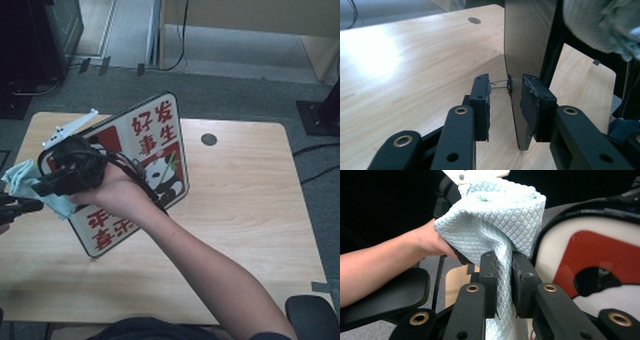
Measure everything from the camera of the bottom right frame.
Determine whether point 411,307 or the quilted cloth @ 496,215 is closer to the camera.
the quilted cloth @ 496,215
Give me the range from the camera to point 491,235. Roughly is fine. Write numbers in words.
nine centimetres
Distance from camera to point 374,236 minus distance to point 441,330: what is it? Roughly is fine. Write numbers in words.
one hundred three centimetres
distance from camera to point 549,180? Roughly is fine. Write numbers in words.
one hundred centimetres
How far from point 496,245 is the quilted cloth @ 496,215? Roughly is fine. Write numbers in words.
two centimetres
